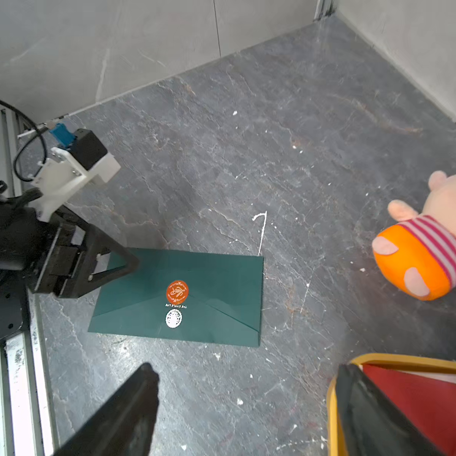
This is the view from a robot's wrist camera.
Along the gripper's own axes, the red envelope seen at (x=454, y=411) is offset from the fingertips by 17.4 cm right, 14.3 cm down and 7.1 cm forward.
